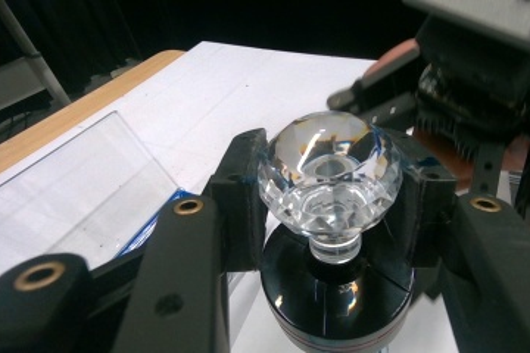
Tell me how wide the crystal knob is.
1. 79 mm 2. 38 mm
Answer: 2
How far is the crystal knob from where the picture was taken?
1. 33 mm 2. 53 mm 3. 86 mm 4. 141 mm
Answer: 3
